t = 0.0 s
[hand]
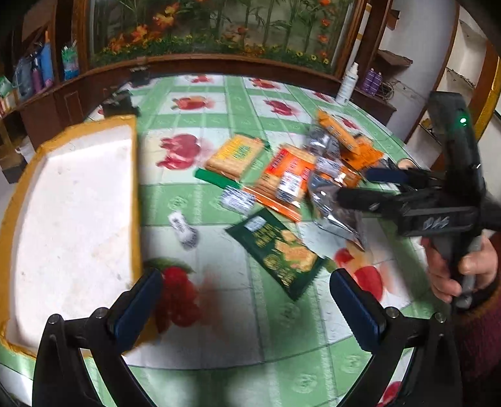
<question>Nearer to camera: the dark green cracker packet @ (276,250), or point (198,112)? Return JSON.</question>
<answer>{"answer": "dark green cracker packet @ (276,250)"}</answer>
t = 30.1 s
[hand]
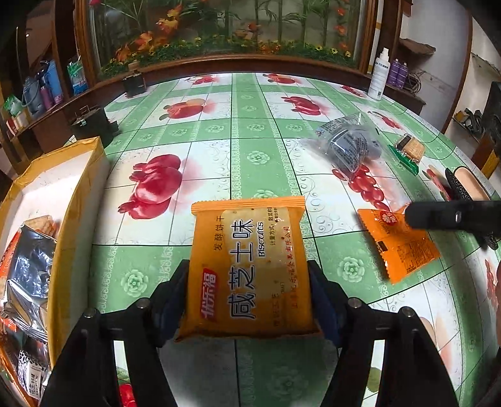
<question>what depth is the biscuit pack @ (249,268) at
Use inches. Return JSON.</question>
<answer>{"answer_in": 4.1}</answer>
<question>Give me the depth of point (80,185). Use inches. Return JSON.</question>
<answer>{"answer_in": 4.5}</answer>
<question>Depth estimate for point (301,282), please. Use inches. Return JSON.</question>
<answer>{"answer_in": 3.9}</answer>
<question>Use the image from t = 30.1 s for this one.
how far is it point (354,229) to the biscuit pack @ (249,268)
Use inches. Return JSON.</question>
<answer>{"answer_in": 3.9}</answer>
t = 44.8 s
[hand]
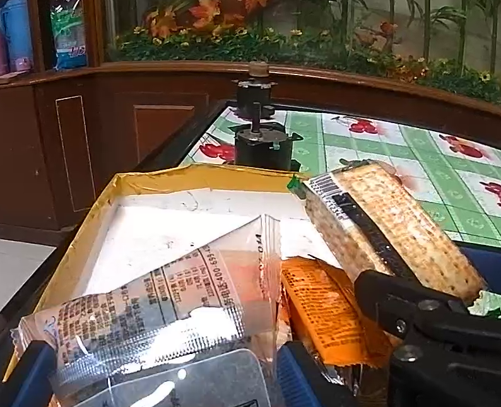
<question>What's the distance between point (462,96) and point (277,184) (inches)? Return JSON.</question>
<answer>{"answer_in": 50.7}</answer>
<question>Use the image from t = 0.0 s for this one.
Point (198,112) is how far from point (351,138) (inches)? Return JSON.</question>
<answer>{"answer_in": 11.3}</answer>
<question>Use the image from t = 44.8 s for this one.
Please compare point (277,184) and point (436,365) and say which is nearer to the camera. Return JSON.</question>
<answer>{"answer": "point (436,365)"}</answer>
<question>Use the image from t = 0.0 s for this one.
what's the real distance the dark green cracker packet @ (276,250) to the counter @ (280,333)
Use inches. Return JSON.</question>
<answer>{"answer_in": 3.0}</answer>
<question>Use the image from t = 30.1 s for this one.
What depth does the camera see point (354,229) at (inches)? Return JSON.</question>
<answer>{"answer_in": 5.8}</answer>
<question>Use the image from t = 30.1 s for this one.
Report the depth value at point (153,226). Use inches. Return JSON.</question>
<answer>{"answer_in": 5.6}</answer>
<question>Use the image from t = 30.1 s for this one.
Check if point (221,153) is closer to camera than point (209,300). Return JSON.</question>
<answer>{"answer": false}</answer>
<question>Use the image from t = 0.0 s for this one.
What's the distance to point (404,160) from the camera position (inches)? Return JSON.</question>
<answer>{"answer_in": 14.4}</answer>
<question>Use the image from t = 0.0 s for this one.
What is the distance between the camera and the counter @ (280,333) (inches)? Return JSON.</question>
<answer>{"answer_in": 5.5}</answer>
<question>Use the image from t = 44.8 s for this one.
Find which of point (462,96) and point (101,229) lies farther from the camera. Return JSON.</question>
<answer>{"answer": "point (462,96)"}</answer>
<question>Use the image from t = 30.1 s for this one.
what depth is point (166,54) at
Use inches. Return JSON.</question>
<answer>{"answer_in": 33.2}</answer>
